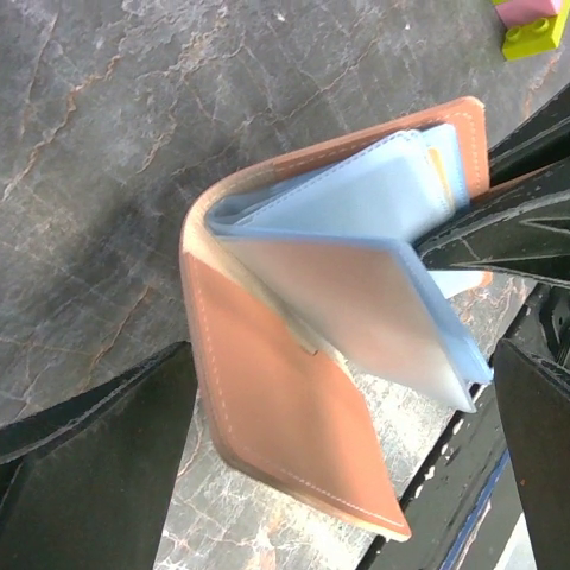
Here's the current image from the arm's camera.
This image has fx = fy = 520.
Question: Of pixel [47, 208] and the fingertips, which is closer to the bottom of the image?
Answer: the fingertips

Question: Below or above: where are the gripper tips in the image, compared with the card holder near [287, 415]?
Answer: above

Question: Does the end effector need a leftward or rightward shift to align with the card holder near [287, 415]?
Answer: left

